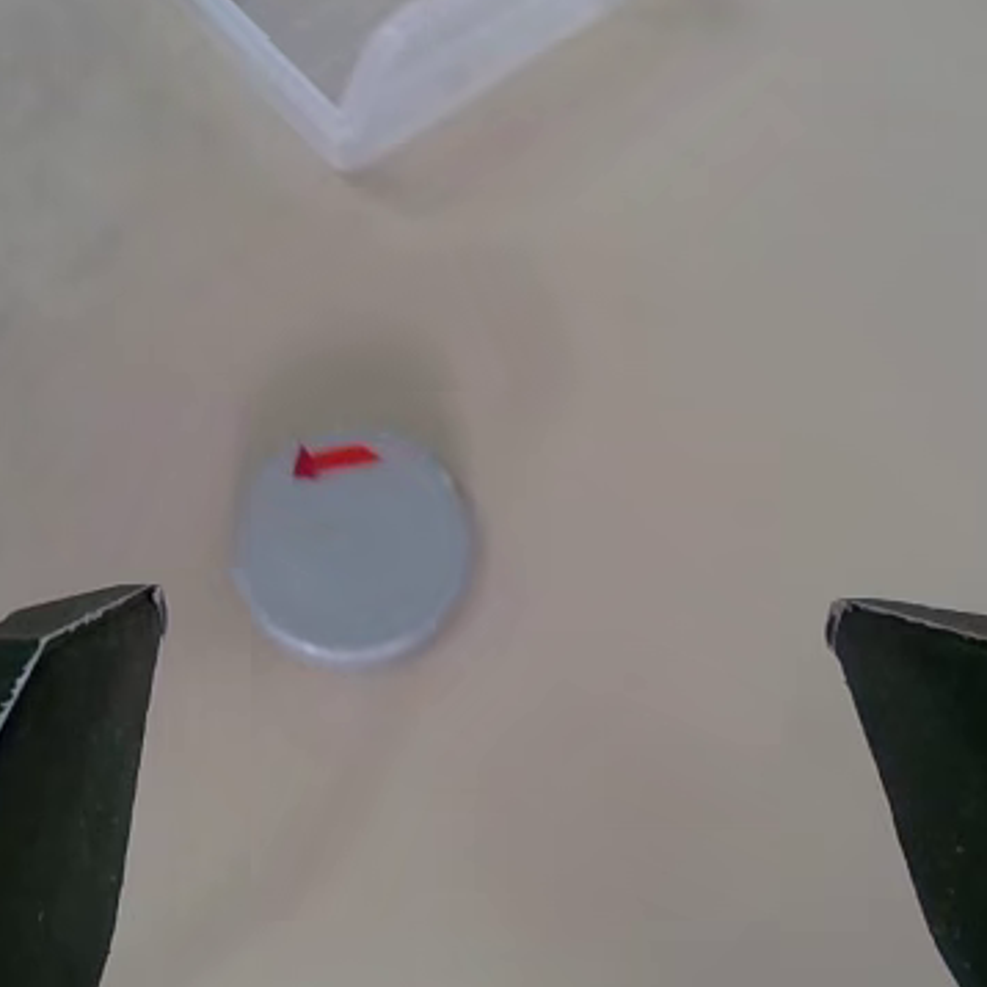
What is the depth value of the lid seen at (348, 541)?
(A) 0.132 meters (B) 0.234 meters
B

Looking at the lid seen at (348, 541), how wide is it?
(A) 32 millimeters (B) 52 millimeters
B

